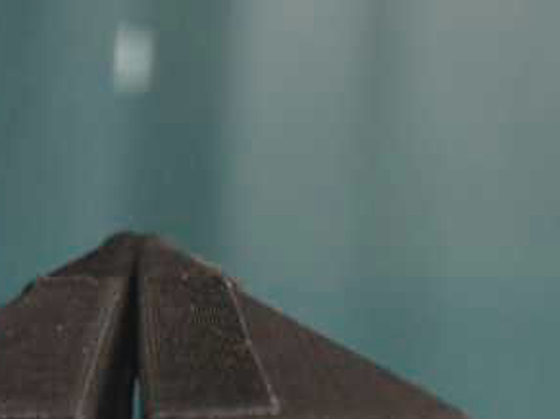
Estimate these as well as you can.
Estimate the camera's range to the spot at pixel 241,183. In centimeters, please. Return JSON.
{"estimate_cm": 35.8}

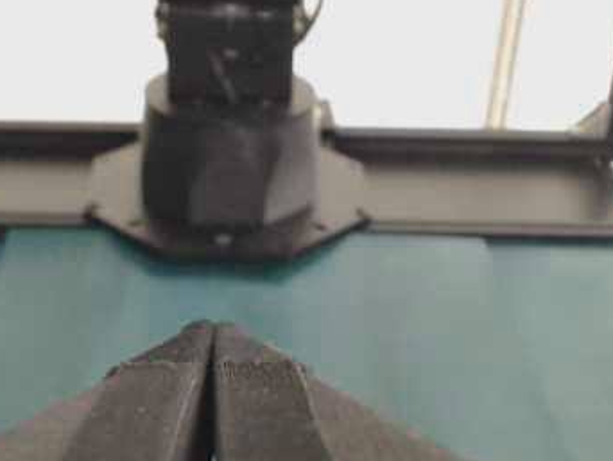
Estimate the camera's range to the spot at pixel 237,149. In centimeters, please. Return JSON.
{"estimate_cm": 62.6}

